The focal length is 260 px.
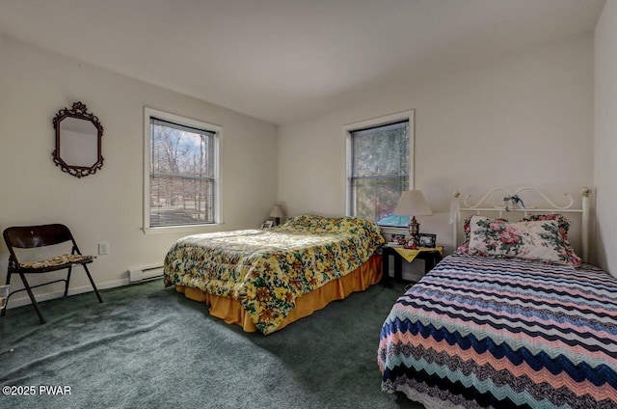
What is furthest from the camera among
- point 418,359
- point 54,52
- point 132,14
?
point 54,52

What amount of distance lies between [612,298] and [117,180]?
4.21 metres

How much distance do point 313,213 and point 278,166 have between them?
4.00 ft

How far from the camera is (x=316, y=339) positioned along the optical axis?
1911 millimetres

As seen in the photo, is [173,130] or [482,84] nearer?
[482,84]

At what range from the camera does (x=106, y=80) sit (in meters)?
2.96

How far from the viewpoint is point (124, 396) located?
4.37 feet

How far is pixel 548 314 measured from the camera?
1139 millimetres

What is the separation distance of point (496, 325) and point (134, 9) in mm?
3065

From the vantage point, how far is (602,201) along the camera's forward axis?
207 cm

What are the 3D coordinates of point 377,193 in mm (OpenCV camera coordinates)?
(985, -158, 3738)

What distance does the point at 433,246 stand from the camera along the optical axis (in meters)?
2.91

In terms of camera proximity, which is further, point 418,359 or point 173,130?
point 173,130

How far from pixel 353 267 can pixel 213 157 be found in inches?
105

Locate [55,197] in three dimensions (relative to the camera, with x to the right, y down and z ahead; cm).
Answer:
(-258, -7, 267)

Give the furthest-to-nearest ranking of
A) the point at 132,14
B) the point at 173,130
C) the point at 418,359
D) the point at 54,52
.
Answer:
the point at 173,130
the point at 54,52
the point at 132,14
the point at 418,359

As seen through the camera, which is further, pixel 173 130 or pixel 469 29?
pixel 173 130

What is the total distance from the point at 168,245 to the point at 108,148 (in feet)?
4.45

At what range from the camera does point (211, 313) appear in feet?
7.55

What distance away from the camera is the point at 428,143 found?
3186 millimetres

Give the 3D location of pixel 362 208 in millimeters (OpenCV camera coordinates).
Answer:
(809, 64, 3887)

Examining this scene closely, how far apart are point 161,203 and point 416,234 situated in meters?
3.24

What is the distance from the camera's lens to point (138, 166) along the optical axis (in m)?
3.22
